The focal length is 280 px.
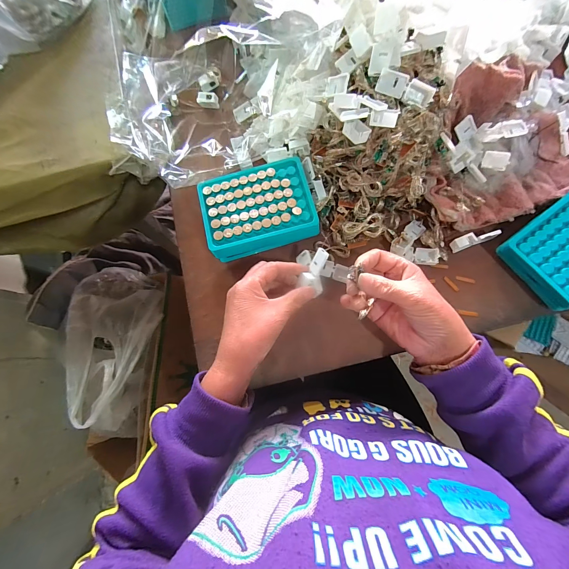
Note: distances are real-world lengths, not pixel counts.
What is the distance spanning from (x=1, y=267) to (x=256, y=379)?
96.9 centimetres

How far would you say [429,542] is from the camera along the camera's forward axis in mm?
161

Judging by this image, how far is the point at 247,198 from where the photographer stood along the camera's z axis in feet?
1.10

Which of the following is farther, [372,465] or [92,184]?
[92,184]

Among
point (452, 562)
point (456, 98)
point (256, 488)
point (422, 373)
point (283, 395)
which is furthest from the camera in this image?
point (283, 395)

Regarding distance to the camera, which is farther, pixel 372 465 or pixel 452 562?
pixel 372 465

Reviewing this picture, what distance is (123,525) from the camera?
233mm

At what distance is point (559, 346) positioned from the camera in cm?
94.8

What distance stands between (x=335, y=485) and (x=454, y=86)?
15.92 inches

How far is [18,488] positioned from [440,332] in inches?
30.54

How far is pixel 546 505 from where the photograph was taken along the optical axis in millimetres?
231

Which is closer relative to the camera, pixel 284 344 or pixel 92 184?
pixel 284 344

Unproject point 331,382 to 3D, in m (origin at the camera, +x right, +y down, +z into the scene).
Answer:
(0.092, 0.194, 0.551)

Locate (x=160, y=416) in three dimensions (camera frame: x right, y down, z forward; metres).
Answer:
(-0.115, 0.123, 0.260)

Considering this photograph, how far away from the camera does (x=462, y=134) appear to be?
12.87 inches

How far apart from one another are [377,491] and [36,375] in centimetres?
75.0

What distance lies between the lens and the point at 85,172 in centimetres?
35.2

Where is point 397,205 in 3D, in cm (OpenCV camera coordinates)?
(14.4, -10.0, 35.4)

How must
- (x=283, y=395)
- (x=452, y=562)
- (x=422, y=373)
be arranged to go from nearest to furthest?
(x=452, y=562) < (x=422, y=373) < (x=283, y=395)

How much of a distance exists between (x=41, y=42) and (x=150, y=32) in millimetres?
150

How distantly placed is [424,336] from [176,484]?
9.79 inches

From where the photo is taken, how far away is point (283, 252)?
0.36 m

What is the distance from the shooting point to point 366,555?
0.16 metres
